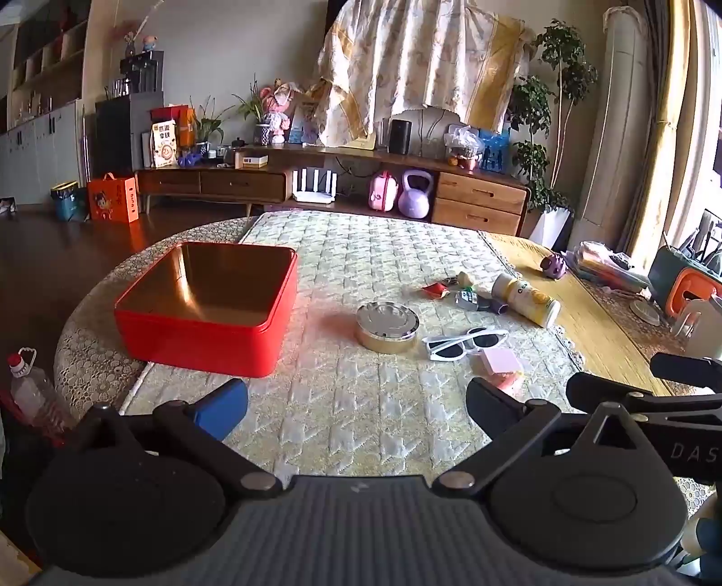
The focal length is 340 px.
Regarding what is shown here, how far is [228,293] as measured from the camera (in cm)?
43.9

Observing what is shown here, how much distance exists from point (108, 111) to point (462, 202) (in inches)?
98.01

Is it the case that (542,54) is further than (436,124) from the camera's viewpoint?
No

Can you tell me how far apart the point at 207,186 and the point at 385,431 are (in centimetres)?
204.6

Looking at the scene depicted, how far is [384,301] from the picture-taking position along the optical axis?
18.77 inches

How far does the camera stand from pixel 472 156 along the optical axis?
5.639 feet

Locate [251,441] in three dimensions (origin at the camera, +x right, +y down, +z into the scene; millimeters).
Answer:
(-94, 127, 260)

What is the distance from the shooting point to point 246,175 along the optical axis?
72.25 inches

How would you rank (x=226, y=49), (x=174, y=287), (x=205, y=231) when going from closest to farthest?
(x=174, y=287) < (x=205, y=231) < (x=226, y=49)

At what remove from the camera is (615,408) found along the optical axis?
75mm

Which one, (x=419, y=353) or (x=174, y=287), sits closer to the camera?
(x=419, y=353)

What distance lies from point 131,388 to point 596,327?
2.207 feet

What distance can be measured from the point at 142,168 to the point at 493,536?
2.587 metres

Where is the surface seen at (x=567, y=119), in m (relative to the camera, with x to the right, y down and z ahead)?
(1.190, -1.009, 1.504)

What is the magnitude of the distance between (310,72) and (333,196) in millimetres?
827

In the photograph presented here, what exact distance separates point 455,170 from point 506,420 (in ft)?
5.996

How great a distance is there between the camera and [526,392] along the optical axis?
0.340m

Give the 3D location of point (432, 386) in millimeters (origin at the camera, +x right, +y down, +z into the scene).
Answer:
(75, 97, 340)

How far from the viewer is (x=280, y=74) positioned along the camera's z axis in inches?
70.52

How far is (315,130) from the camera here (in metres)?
1.923

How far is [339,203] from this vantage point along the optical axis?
196.8 centimetres

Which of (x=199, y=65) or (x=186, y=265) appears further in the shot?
(x=199, y=65)

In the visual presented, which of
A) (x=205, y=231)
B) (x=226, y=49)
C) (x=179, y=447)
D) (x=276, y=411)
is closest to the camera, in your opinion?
(x=179, y=447)
